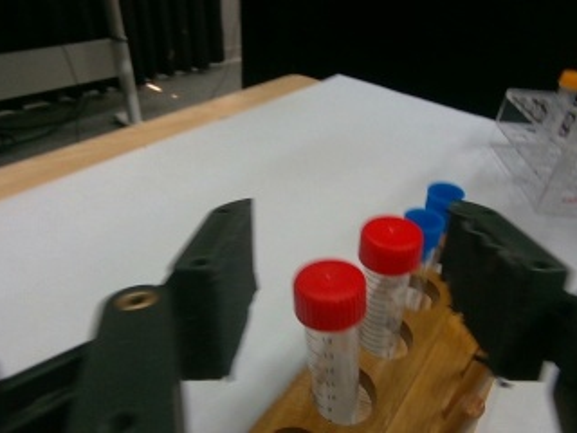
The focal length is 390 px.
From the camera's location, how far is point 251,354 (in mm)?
242

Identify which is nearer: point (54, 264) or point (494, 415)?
point (494, 415)

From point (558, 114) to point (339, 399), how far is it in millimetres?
389

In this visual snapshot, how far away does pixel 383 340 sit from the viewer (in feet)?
0.47

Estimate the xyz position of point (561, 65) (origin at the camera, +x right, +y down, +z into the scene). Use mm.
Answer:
(677, -374, 921)

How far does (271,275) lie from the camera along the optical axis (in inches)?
11.67

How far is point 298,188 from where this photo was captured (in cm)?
39.5

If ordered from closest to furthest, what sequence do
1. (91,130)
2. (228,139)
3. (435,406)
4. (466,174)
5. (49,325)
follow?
(435,406)
(49,325)
(466,174)
(228,139)
(91,130)

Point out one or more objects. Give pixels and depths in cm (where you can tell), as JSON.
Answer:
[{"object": "wooden rack", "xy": [417, 383]}, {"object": "red-capped tube", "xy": [330, 343], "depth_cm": 11.1}, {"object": "clear plastic rack", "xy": [574, 154]}]

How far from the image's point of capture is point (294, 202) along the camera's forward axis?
0.38 metres

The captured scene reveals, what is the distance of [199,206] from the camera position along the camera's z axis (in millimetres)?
363

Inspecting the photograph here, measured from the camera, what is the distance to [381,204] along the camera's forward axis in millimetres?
380

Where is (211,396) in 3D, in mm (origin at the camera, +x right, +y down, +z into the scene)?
(-42, 100, 220)

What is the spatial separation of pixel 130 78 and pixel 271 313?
1742 millimetres

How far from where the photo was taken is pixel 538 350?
7.2 cm

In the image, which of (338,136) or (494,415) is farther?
(338,136)

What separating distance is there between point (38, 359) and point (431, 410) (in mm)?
224

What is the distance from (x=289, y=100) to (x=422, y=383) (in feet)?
1.55
